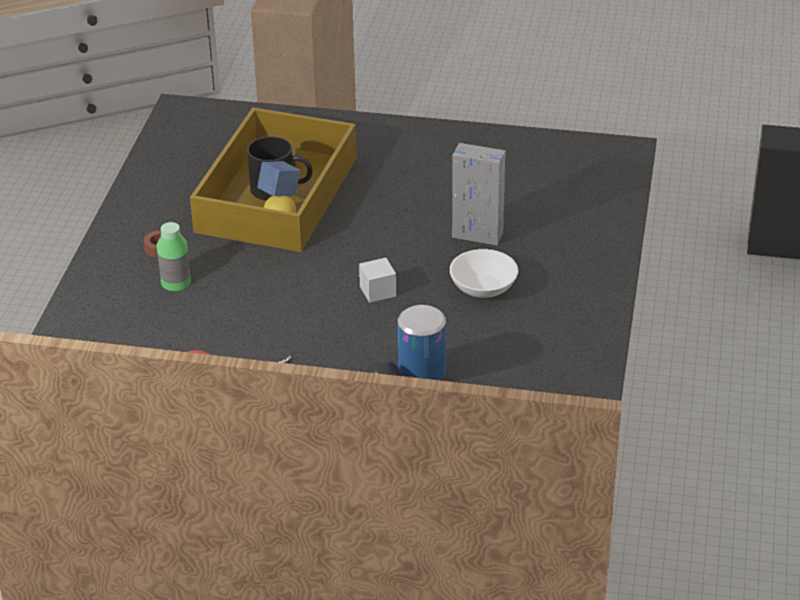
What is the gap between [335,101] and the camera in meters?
4.672

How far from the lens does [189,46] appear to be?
5.058m

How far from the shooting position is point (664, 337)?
14.173 ft

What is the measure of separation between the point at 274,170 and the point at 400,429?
0.715 meters

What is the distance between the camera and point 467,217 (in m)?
3.147

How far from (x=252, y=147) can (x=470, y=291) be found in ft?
1.722

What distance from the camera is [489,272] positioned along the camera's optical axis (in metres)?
3.094

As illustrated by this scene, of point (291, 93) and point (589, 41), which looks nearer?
point (291, 93)

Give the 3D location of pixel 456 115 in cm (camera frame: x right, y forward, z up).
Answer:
(15.7, 509.0, 51.2)

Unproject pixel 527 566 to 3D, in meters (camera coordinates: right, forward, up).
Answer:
(0.191, 2.744, -0.399)

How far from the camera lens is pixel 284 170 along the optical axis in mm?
3165

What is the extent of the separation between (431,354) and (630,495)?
1206mm

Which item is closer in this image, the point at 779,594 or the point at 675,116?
the point at 779,594

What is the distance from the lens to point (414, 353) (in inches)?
111.53

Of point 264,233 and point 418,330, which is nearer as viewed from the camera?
point 418,330

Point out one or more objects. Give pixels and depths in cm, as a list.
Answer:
- can [422,343]: 281.8 cm
- bowl [483,272]: 309.5 cm

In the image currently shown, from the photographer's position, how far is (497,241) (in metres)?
3.160

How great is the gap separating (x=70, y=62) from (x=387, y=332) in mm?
2426
